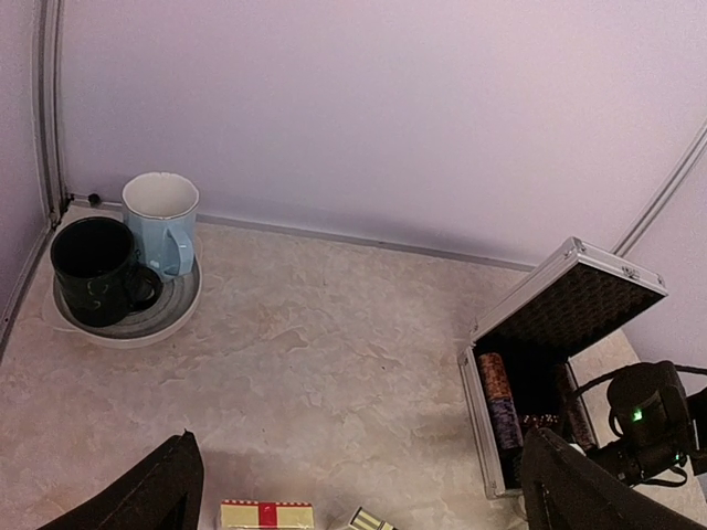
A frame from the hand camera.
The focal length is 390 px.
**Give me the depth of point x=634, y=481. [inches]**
11.0 inches

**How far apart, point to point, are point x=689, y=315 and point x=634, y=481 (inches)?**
24.4 inches

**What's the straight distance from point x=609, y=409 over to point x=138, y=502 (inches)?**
28.6 inches

